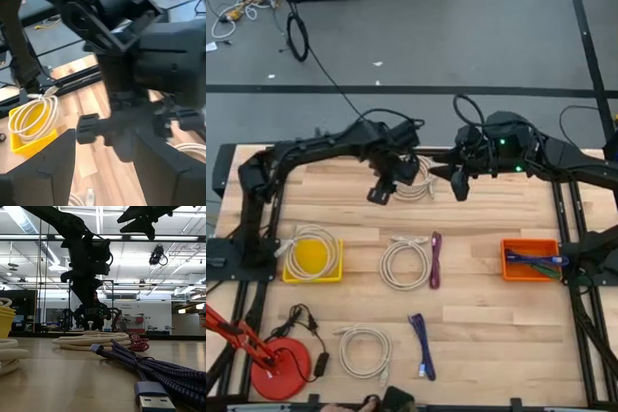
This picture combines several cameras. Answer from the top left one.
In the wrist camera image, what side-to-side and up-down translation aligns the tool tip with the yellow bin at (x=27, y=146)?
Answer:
15.7 cm to the left, then 19.8 cm down
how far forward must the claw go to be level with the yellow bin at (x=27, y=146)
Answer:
approx. 28.9 cm
